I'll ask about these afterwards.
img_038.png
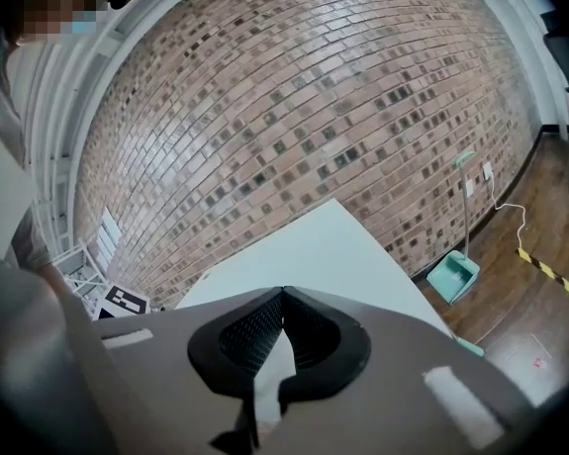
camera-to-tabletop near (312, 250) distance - 357 mm
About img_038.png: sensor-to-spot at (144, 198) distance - 684 mm
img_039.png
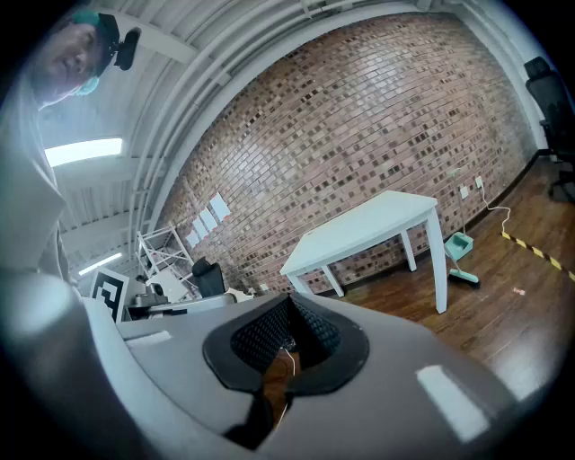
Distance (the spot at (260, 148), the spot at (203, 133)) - 889 mm
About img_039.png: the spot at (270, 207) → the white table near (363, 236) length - 917 mm
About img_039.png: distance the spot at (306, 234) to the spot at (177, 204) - 2068 mm
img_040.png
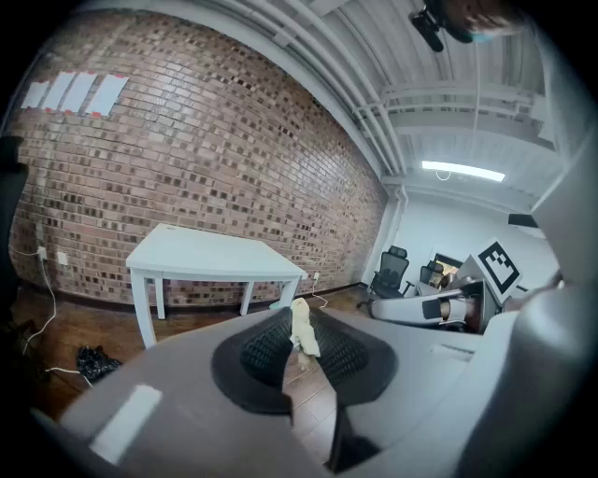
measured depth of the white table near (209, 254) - 587 mm
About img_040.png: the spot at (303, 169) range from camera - 1301 mm
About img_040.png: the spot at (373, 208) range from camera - 2589 mm
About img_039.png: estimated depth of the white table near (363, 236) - 520 mm
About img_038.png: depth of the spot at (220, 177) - 598 mm
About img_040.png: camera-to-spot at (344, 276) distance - 2512 mm
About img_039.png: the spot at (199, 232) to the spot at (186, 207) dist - 439 mm
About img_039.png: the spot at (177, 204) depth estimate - 1781 mm
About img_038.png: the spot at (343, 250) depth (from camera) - 284 mm
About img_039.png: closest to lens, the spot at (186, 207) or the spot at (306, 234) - the spot at (306, 234)
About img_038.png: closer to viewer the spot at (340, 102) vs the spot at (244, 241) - the spot at (340, 102)
